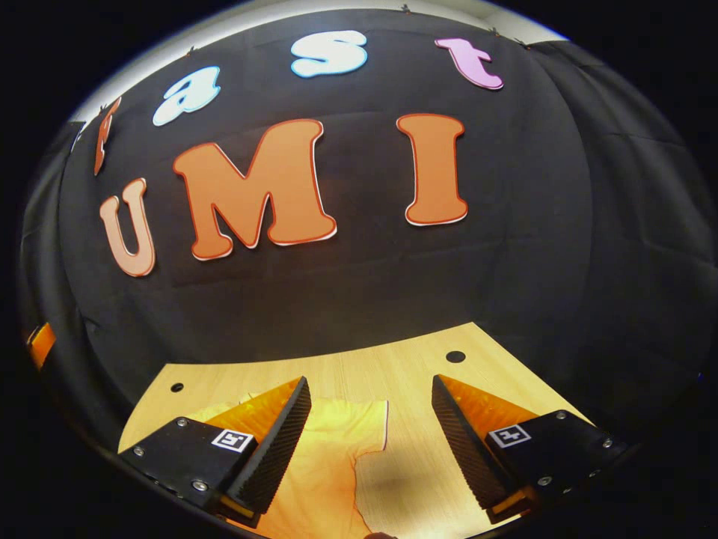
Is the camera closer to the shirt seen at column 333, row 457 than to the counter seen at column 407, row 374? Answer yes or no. yes
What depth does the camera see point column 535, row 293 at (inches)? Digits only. 24.6
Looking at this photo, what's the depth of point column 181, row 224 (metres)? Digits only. 0.462
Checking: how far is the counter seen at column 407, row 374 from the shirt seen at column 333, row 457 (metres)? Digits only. 0.291
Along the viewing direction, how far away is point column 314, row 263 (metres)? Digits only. 0.547
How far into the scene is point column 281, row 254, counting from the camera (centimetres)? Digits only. 52.8
